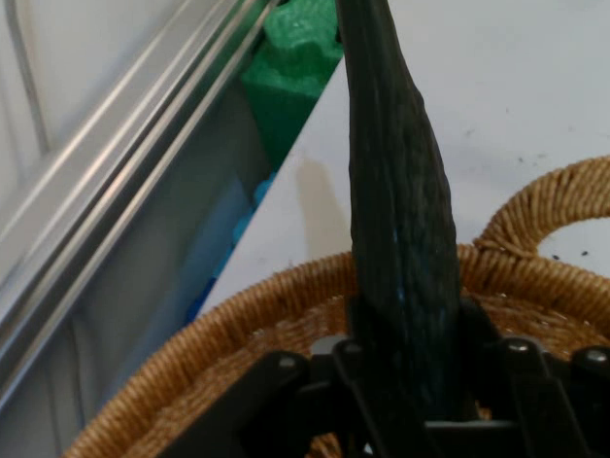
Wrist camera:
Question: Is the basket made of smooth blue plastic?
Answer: No, it's woven and brown.

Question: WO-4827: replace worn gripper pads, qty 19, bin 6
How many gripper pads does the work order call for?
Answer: It calls for 19 gripper pads.

Question: Find the depth of the cucumber near (400, 229). [centimetres]
Answer: 15.4 centimetres

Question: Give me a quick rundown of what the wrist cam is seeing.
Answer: A black gripper is at the bottom of the frame with a long dark green, ridged item standing up between its jaws. Behind it is a woven brown basket with a loop handle on a white surface. Metal rails run along the left, with some green and blue items beside the surface.

